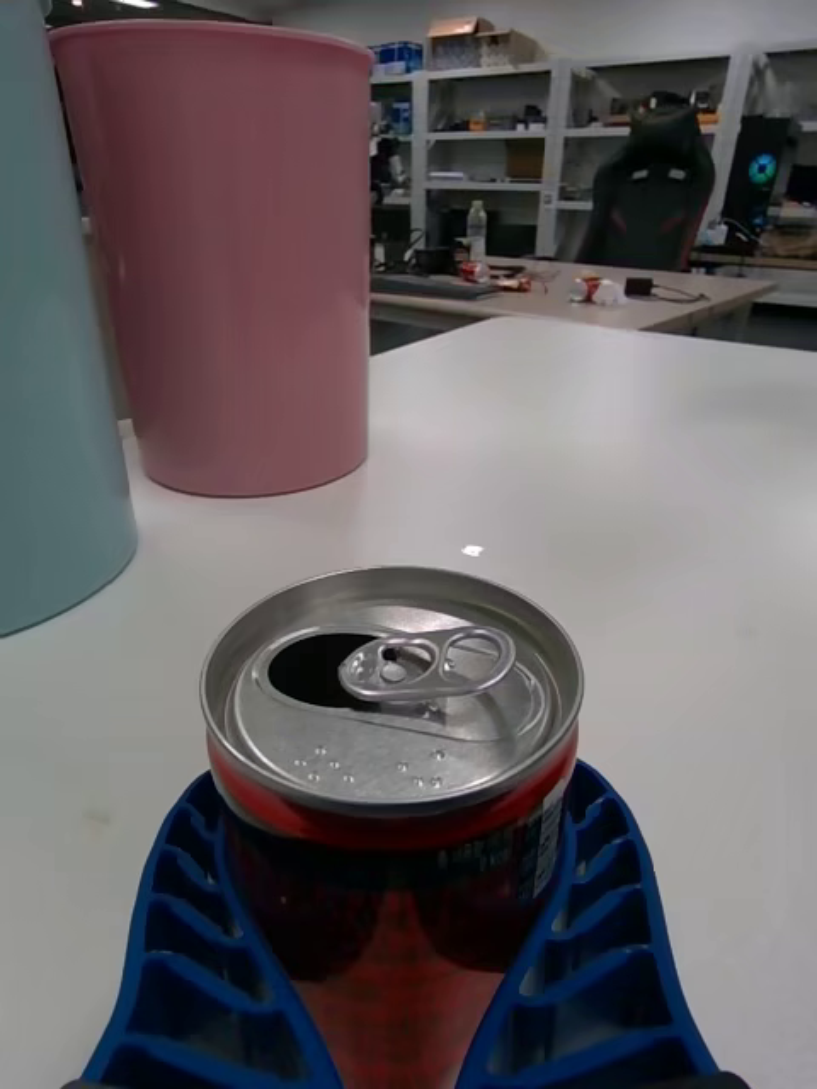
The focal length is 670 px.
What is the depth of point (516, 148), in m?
6.42
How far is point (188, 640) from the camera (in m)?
0.27
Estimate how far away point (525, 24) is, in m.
6.06
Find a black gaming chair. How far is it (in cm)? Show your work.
Location: (654, 189)
Edge pixels: (598, 171), (710, 193)
Size in the image = sqrt((710 - 598)^2 + (193 - 171)^2) = 114 px
Real size: about 48.2 cm
Depth = focal length * real size / size in the image = 670 * 48.2 / 114 = 283.3 cm
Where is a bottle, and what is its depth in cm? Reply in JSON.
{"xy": [480, 228], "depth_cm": 230.0}
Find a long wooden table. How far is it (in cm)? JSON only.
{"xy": [564, 307], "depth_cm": 156.0}
